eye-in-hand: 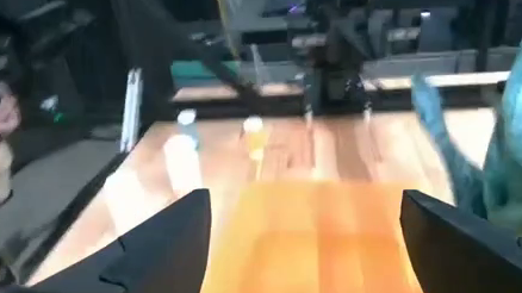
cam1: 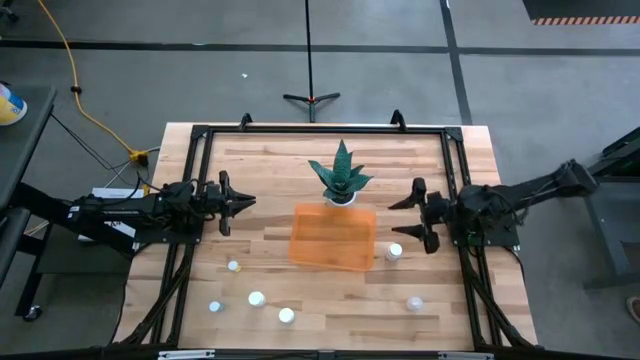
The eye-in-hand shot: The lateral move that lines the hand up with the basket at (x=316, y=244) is 0.036m to the right.
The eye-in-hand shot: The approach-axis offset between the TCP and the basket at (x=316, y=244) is 0.270m.
